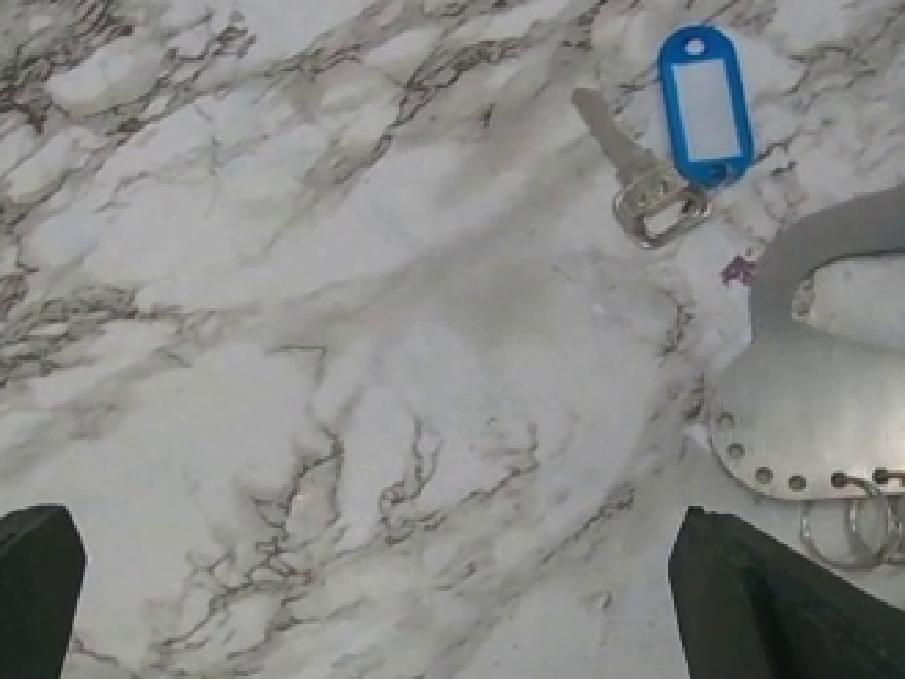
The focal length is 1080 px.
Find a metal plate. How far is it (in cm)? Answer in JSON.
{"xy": [812, 405], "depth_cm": 28.5}
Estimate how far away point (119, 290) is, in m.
0.328
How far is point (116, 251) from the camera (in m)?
0.330
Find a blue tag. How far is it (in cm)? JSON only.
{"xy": [697, 61], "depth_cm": 30.5}
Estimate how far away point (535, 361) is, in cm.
30.1
